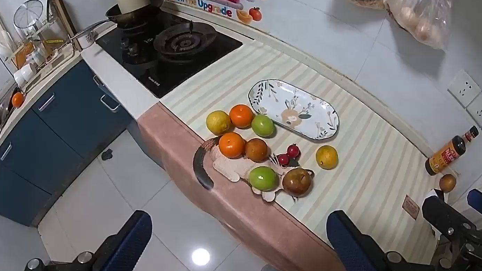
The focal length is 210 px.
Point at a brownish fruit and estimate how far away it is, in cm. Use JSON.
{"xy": [257, 150], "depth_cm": 49.9}
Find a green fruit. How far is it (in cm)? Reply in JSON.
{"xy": [262, 177], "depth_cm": 46.9}
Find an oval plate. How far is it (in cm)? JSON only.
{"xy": [293, 108], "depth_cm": 61.1}
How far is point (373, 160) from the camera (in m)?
0.539
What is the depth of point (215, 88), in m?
0.654
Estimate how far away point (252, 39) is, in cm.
79.4
